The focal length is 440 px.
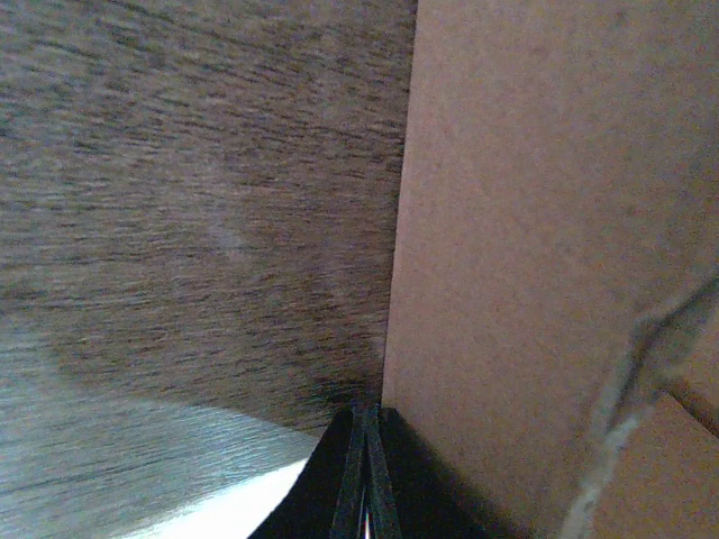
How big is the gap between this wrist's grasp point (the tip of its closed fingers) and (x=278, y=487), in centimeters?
2.3

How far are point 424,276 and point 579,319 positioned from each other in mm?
28

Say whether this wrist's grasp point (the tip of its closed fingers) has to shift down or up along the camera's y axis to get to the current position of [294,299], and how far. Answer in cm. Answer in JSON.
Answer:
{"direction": "up", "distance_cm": 3.0}

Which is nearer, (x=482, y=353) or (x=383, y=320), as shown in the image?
(x=482, y=353)

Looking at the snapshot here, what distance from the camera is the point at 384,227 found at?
75 mm

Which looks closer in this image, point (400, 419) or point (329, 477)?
point (329, 477)

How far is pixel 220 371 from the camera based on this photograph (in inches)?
2.82

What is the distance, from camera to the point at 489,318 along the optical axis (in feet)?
0.20

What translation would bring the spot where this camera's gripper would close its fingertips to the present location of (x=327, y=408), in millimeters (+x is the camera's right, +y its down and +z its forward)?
(-8, -7, -5)

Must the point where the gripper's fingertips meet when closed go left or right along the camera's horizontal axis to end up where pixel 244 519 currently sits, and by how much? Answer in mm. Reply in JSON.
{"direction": "left", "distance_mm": 27}

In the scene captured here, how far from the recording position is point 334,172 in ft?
0.21

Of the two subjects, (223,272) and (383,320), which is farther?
(383,320)

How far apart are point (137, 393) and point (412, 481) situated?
1.68 inches

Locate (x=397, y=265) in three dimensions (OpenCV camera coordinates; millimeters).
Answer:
(6, -1, 79)

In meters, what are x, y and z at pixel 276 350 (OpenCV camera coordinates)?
(-0.015, 0.013, 0.076)

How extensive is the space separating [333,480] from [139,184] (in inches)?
1.83

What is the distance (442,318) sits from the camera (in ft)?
0.23

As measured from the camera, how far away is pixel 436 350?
7.3 centimetres

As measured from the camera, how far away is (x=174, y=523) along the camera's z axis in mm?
84

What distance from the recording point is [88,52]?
4.4cm

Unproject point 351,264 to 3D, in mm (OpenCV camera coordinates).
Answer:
(-2, -2, 75)

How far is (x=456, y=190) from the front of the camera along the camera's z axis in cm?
6.1

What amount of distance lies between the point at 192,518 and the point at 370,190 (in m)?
0.07

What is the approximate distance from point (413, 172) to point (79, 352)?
0.05 metres

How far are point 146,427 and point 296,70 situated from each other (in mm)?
58
